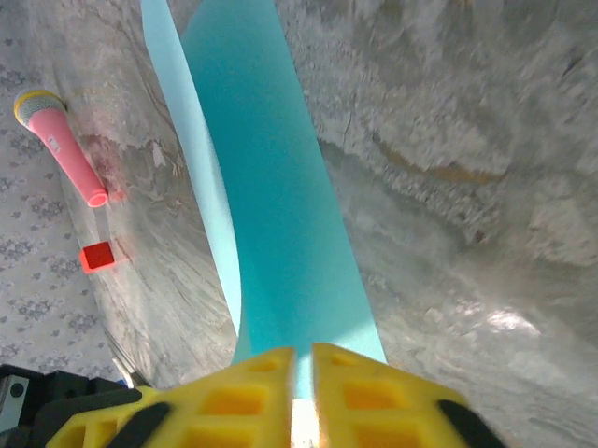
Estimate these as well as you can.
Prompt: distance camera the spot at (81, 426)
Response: 14cm

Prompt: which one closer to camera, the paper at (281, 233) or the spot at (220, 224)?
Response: the paper at (281, 233)

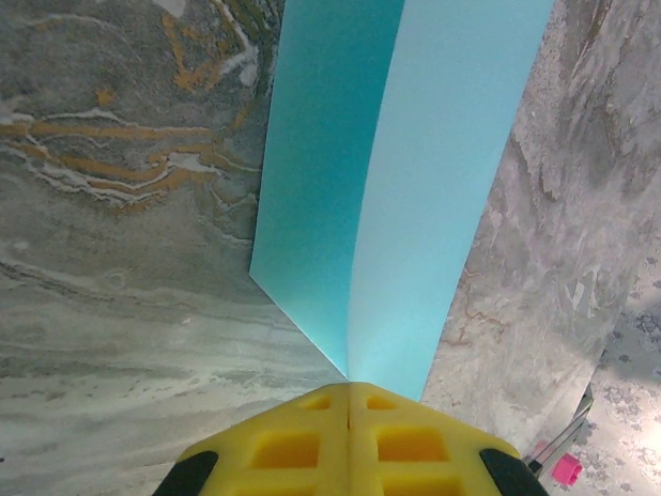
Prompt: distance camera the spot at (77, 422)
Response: 9cm

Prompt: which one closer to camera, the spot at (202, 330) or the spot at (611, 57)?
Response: the spot at (202, 330)

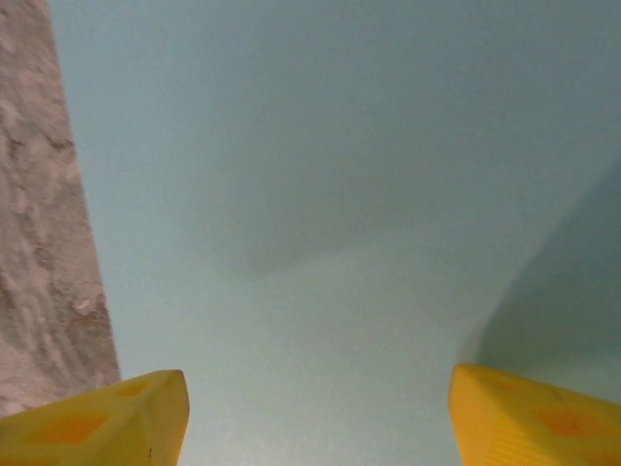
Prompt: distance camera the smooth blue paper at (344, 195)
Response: 10cm

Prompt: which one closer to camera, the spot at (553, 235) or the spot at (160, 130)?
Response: the spot at (553, 235)

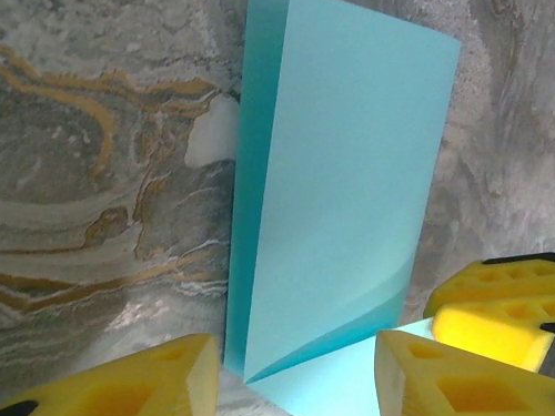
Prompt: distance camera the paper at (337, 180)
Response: 12cm

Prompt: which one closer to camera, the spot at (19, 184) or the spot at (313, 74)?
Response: the spot at (19, 184)

